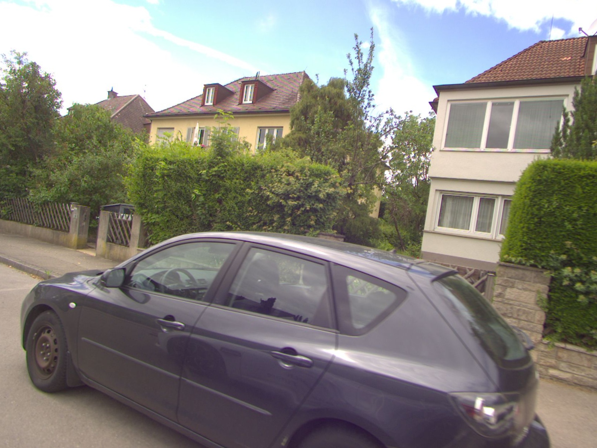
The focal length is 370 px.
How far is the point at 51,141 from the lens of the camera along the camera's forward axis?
1340cm

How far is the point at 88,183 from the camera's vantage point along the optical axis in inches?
440

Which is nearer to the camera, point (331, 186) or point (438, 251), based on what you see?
point (331, 186)

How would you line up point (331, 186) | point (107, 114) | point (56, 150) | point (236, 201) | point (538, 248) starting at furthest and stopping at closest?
1. point (107, 114)
2. point (56, 150)
3. point (236, 201)
4. point (331, 186)
5. point (538, 248)

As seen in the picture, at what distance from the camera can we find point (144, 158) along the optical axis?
8654 mm

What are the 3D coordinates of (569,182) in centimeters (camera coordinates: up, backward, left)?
(47, -424, -319)

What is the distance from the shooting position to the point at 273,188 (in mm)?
6570

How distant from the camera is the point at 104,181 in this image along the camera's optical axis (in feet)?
40.0

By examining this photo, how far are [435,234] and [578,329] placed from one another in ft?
28.9

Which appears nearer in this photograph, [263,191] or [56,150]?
[263,191]

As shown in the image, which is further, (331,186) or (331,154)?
(331,154)

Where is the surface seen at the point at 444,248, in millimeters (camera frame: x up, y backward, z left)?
(-805, -12655, -5078)

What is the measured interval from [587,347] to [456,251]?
8.49m

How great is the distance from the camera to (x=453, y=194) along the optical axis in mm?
12712

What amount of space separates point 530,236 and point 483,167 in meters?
8.52

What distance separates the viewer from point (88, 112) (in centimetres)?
1287

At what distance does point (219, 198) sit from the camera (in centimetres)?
744

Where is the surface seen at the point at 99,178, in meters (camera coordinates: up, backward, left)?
(1.44, -12.37, 6.54)

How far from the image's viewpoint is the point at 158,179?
832 cm

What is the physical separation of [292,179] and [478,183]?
8788mm

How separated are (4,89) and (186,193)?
8.93m

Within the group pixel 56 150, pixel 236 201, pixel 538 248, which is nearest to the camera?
pixel 538 248

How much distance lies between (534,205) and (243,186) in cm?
472
